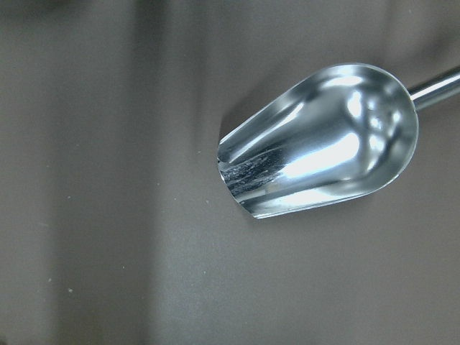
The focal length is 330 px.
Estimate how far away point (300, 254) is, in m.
0.29
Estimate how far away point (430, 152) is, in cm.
27.8
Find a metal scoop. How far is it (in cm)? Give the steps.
Pixel: (334, 139)
Opposite edges: (326, 67), (358, 196)
Size in pixels = √((358 − 326)² + (196 − 67)²) = 133 px
Real size ≈ 9.7 cm
Distance from the camera = focal length × real size / size in pixels = 330 × 9.7 / 133 = 24.1 cm
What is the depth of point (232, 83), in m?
0.26
